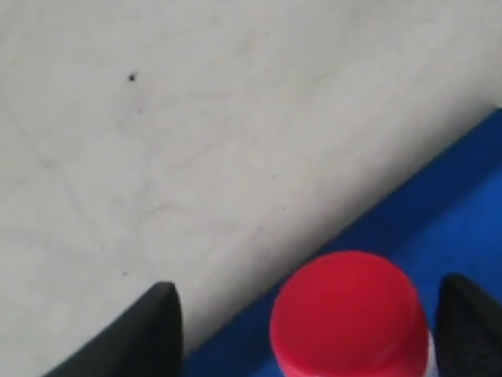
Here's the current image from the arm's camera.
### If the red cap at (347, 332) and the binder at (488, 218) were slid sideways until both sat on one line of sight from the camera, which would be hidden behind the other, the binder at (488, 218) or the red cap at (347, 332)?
The binder.

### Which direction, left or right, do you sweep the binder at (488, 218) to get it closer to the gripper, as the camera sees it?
Left.

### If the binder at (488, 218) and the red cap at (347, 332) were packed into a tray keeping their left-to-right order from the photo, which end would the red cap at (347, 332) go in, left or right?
Left.

